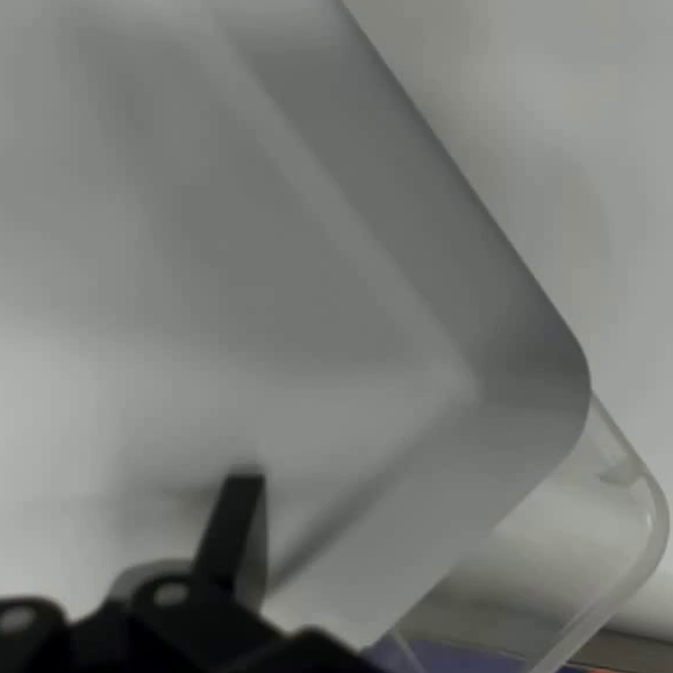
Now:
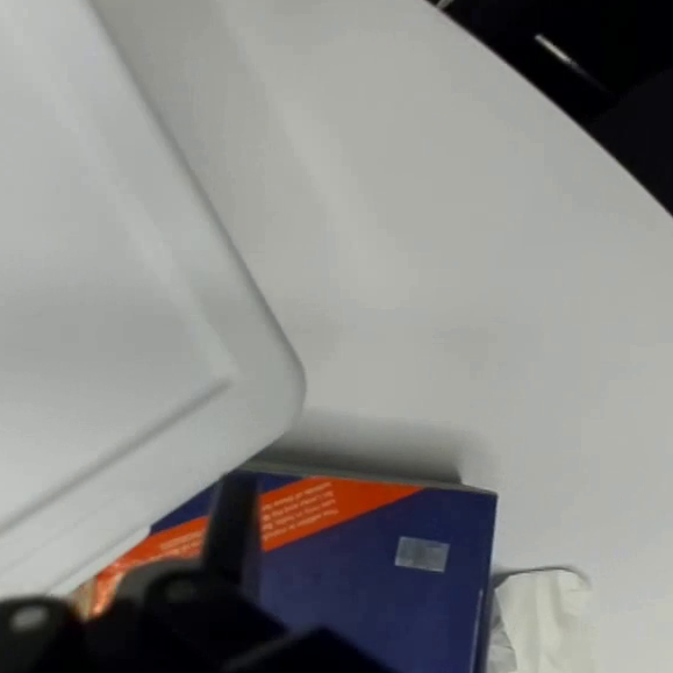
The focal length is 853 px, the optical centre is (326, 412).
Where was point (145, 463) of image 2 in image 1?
out of view
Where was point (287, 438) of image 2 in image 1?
[537, 586]
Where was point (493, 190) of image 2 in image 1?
out of view
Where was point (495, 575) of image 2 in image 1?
out of view
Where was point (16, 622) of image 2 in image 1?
on the gripper
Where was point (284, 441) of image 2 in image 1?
[532, 588]
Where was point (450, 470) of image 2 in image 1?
out of view
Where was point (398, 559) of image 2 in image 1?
out of view
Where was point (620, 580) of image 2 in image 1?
out of view
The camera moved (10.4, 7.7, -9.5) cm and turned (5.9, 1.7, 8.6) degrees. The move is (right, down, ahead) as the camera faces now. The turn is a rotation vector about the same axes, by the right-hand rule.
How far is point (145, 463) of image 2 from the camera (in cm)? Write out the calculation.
Match in image 1: out of view, so can't triangulate
Estimated depth ~ 27.3 cm
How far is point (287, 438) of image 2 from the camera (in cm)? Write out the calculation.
Match in image 1: (537, 586)
Lens distortion: small
Corrected for the turn = (537, 586) rotated by (-5.9, -1.7, -8.6) degrees = (546, 645)
Shift in x = 546 - 287 = 259 px
Pixels from centre = 546 - 326 = 220 px
Depth = (focal length * move right - pixels from centre * move ahead) / shift = (853 * 10.4 - 220 * (-9.5)) / 259 = (8871.2 - (-2090)) / 259 = 10961.2 / 259 = 42.3 cm
